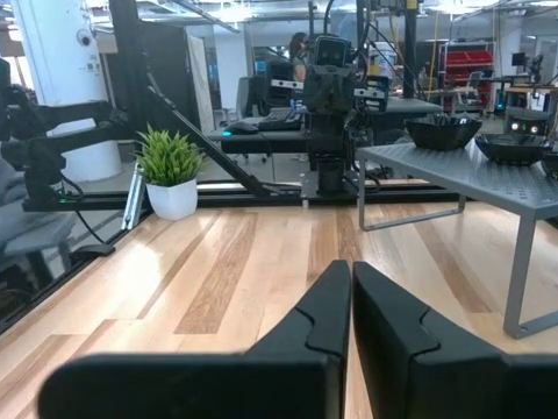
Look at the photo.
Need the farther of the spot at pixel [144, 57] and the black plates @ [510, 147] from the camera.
Farther: the spot at pixel [144, 57]
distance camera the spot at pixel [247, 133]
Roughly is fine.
Around 134 cm.
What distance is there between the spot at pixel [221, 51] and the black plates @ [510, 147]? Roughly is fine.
I get 374 cm.
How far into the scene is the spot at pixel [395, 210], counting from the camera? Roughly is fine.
70 cm from the camera.
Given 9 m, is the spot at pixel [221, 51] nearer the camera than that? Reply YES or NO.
YES.
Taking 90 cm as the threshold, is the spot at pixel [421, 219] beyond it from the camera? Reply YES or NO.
NO.
